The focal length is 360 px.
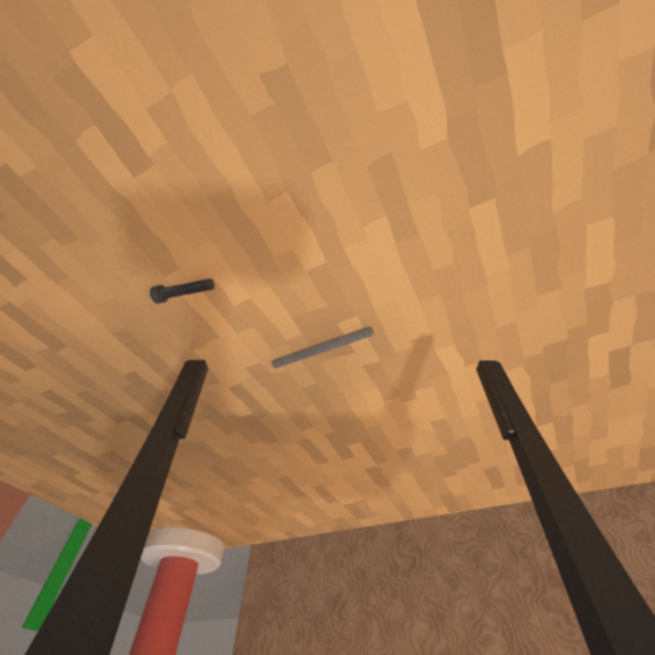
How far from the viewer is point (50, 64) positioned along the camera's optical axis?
0.128m

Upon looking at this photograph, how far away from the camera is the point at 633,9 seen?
11.4 cm

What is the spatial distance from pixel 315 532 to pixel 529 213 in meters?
0.374

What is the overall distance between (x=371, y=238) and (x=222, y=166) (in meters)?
0.070

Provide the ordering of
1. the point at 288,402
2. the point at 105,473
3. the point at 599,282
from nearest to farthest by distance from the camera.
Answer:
1. the point at 599,282
2. the point at 288,402
3. the point at 105,473

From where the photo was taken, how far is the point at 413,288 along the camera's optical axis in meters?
0.185

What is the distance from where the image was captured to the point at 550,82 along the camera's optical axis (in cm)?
12.7

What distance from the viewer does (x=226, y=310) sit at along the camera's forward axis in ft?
0.648

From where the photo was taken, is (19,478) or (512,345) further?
(19,478)

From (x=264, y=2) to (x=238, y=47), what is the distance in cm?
1.5

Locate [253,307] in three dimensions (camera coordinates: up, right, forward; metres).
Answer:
(0.011, -0.040, 0.195)

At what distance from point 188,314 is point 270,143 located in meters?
0.102

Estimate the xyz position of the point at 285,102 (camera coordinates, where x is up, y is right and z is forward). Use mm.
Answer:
(83, -15, 133)

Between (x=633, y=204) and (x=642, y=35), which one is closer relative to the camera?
(x=642, y=35)

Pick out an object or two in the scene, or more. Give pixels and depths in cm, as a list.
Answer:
- bolt (179, 289): 18.1 cm

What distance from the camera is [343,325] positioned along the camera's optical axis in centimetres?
20.2

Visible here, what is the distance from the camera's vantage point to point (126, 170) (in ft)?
0.495

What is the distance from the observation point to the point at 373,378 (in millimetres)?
229
